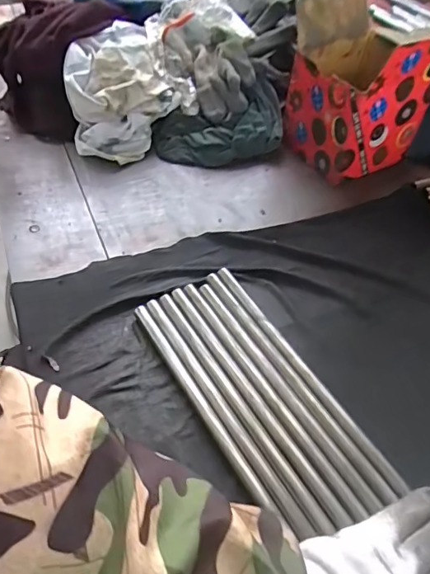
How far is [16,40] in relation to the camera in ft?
2.240

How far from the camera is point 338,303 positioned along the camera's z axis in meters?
0.504

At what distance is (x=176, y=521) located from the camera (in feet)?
0.797

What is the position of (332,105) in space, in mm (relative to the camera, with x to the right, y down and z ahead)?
(140, -219, 598)

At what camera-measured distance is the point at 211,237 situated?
56.0cm

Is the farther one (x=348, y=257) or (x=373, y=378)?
(x=348, y=257)

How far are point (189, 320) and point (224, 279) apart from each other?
0.069 m

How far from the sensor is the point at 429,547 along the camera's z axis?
31.5cm

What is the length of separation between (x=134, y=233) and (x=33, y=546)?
0.386m

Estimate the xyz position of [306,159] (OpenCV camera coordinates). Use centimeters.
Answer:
(12.4, -17.4, 67.2)

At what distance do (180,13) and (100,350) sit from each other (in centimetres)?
59.1

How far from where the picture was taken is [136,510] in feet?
0.728

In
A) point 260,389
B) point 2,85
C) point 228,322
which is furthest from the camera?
point 2,85

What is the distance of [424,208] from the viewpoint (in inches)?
23.11

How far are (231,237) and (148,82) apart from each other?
0.270 m

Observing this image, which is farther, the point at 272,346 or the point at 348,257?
the point at 348,257

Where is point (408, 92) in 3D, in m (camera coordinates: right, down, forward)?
(0.226, -0.226, 0.588)

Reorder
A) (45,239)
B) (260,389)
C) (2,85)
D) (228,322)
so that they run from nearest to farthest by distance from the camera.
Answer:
(260,389) → (228,322) → (45,239) → (2,85)

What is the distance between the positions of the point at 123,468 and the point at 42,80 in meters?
0.591

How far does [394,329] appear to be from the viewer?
488mm

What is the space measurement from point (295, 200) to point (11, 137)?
0.401 meters

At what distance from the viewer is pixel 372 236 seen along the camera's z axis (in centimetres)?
57.3

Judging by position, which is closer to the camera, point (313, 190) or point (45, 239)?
point (45, 239)
